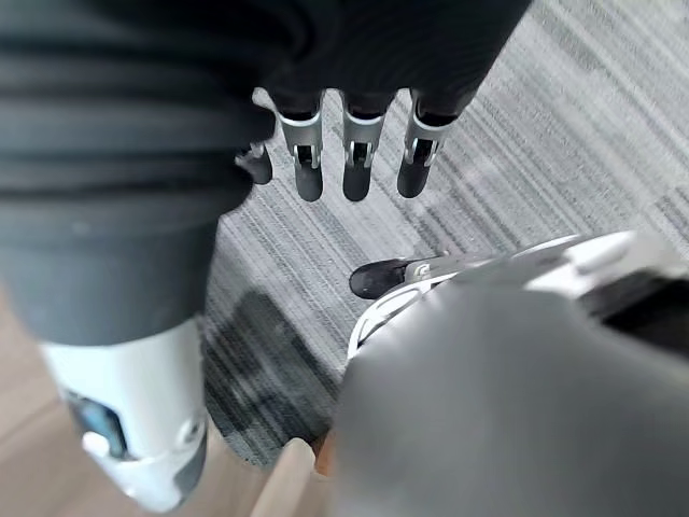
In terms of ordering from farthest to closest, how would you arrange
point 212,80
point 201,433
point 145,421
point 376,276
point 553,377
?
point 376,276 → point 553,377 → point 201,433 → point 145,421 → point 212,80

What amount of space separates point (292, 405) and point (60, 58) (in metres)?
0.612

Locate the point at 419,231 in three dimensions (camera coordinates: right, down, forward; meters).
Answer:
(0.150, -0.072, 0.584)

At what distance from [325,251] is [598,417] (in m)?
0.514

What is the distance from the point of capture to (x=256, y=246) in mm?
609

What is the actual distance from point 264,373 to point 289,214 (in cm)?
29.6

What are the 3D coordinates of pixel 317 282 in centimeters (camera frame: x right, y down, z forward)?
(-3.4, 2.1, 59.4)

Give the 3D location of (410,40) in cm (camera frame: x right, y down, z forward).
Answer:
(1.5, -4.7, 6.6)

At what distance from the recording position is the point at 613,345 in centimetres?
11.3

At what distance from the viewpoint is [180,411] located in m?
0.074

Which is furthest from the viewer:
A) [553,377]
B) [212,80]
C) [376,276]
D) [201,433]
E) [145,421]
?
[376,276]

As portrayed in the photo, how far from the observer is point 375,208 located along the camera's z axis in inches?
23.34

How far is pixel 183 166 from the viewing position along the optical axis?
0.173 feet

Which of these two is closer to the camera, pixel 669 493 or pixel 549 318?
pixel 669 493

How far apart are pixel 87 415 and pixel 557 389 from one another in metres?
0.132

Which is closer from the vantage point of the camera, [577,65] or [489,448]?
[489,448]

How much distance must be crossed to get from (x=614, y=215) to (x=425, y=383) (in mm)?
634

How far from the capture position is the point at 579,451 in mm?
94

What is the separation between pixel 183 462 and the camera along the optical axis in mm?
87

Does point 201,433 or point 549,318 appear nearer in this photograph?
point 201,433

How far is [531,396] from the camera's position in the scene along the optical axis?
0.110m

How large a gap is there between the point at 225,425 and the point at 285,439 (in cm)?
11.6

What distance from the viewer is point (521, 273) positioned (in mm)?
158
